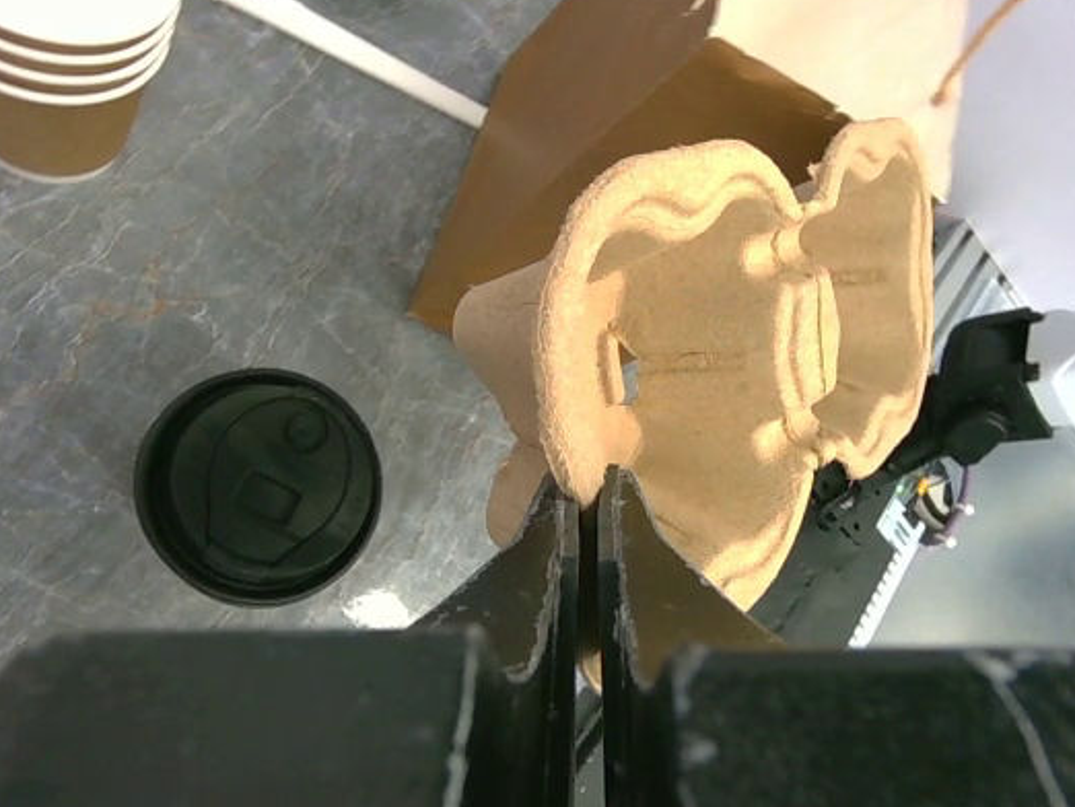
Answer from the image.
viewer distance to the black lid at <256, 468>	28.9cm
the black lid at <256, 468> - width	8.4cm
